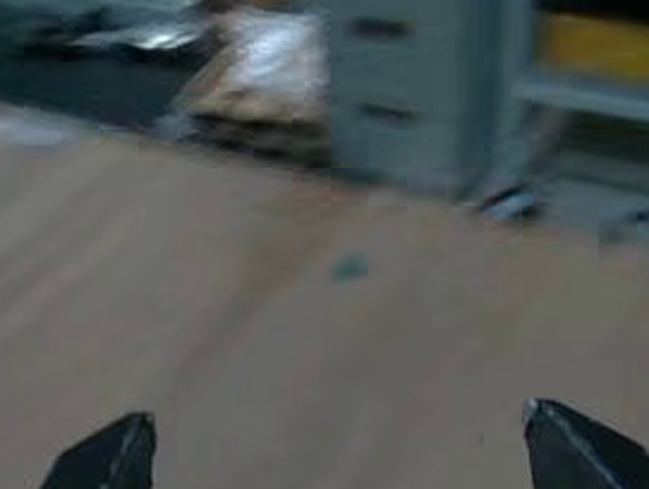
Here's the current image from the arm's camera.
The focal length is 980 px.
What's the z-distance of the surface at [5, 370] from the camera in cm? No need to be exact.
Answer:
36 cm
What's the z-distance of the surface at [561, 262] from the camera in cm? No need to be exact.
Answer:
36 cm
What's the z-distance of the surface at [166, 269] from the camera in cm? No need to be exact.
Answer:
39 cm
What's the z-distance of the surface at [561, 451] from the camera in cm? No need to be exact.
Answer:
10 cm
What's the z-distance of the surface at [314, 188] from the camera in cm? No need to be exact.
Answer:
42 cm
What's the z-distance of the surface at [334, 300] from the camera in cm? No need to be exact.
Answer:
36 cm
